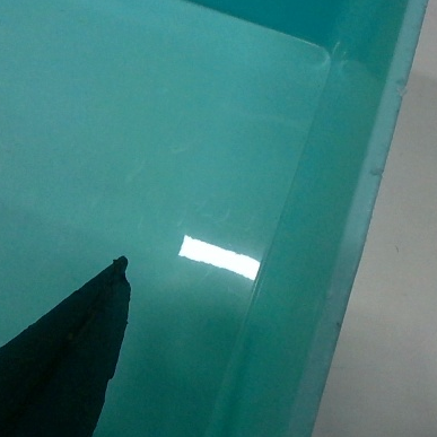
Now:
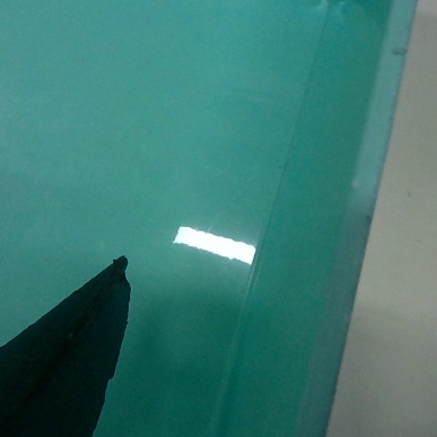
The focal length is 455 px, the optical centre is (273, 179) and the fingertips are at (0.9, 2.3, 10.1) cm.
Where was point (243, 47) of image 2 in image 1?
[250, 99]
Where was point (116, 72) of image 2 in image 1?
[129, 118]
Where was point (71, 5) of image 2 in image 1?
[90, 52]
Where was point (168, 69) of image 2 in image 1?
[179, 117]
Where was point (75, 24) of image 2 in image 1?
[92, 70]
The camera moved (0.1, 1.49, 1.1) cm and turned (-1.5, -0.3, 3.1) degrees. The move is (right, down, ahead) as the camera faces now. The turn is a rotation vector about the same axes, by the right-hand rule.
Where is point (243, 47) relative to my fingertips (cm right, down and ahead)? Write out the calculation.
Same point in image 1: (250, 99)
Lens distortion: small
Corrected for the turn = (250, 99) rotated by (1.5, 0.3, -3.1) degrees = (248, 88)
Disparity in y = 88 - 47 = 41 px
Pixels from centre = 88 - 179 = -91 px
Depth = (focal length * move down - pixels from centre * move ahead) / disparity = (455 * 1.49 - (-91) * 1.1) / 41 = (677.95 - (-100.1)) / 41 = 778.05 / 41 = 19.0 cm
Right of the camera = (x - centre x) * depth / focal length = (243 - 273) * 19.0 / 455 = -1.3 cm
Down from the camera = (y - centre y) * depth / focal length = (47 - 179) * 19.0 / 455 = -5.5 cm
From the fingertips = (right, down, depth) - fingertips = (-1.3, -5.5, 19.0) - (0.9, 2.3, 10.1) = (-2.2, -7.8, 8.9) cm
If I closed now, would that point be between the fingertips? no
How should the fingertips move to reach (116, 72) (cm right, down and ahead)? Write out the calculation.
Same point in image 1: (129, 118)
Lens distortion: small
Corrected for the turn = (129, 118) rotated by (1.5, 0.3, -3.1) degrees = (128, 114)
Disparity in y = 114 - 72 = 42 px
Pixels from centre = 114 - 179 = -65 px
Depth = (focal length * move down - pixels from centre * move ahead) / disparity = (455 * 1.49 - (-65) * 1.1) / 42 = (677.95 - (-71.5)) / 42 = 749.45 / 42 = 17.8 cm
Right of the camera = (x - centre x) * depth / focal length = (116 - 273) * 17.8 / 455 = -6.1 cm
Down from the camera = (y - centre y) * depth / focal length = (72 - 179) * 17.8 / 455 = -4.2 cm
From the fingertips = (right, down, depth) - fingertips = (-6.1, -4.2, 17.8) - (0.9, 2.3, 10.1) = (-7.0, -6.5, 7.7) cm
If I closed now, would that point be between the fingertips? no
